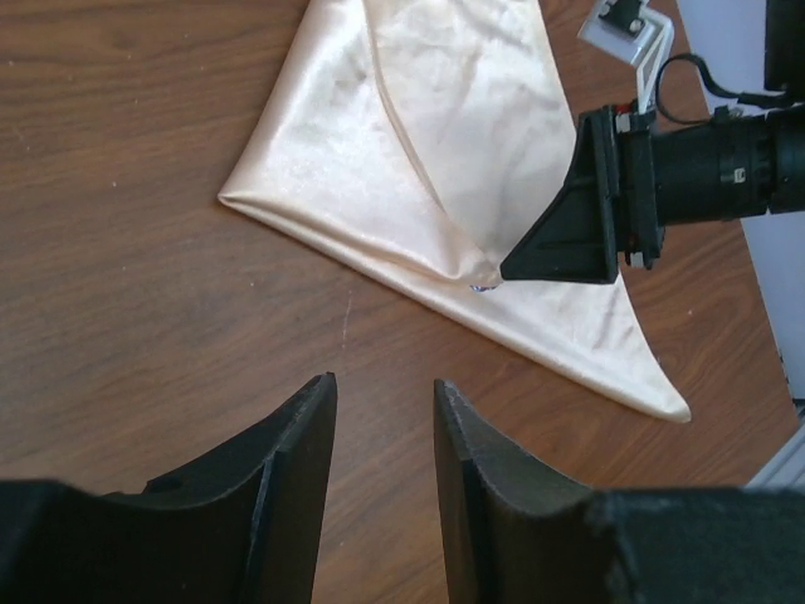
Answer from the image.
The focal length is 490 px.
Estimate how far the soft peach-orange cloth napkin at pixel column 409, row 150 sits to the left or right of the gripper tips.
right by 0.9 centimeters
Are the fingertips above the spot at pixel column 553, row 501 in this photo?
yes
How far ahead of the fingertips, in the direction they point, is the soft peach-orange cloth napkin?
25.4 centimeters
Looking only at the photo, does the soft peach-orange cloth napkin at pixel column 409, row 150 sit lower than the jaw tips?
no
